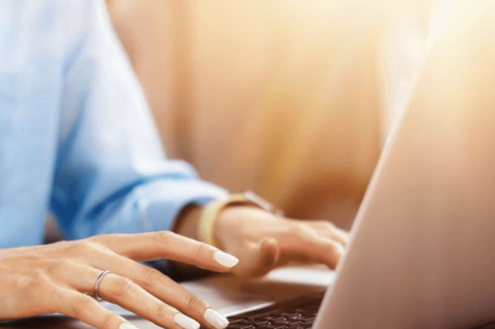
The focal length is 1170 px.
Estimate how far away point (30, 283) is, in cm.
73.2
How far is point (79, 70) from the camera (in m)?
1.191
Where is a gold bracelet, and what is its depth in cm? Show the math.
Pixel: (222, 206)
Edges: (200, 226), (262, 197)
Size in the image = √((262 - 200)² + (226 - 197)²) = 68 px
True size ≈ 5.9 cm
Distance from the camera = focal length · true size / size in the image = 1170 · 5.9 / 68 = 101.5 cm
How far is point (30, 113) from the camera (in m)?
1.133
